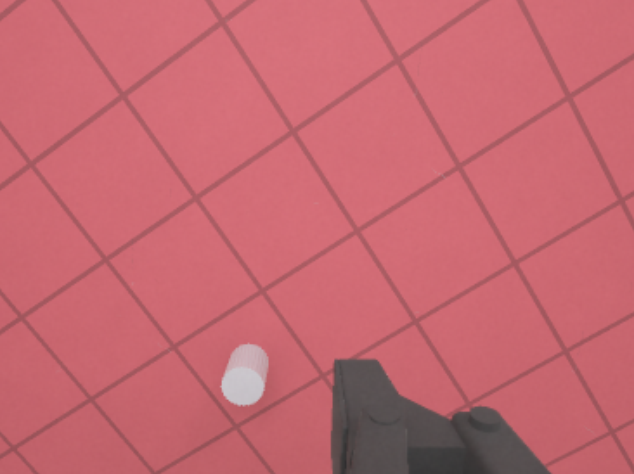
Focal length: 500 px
the point at 141,135 lateral displacement from the jaws: 1.8 inches to the left.
finger alignment to the point at 515,89: 5.1 inches to the right, 2.5 inches up.
approach-axis distance from the gripper tips to the point at 241,305: 6.1 inches.
required vertical fingertip shift to the point at 141,135, wrist frame: 1.7 inches up.
gripper advance needed to reach the cap: 5.0 inches.
the point at 515,89 offset from fingertips along pointing direction: 6.2 inches.
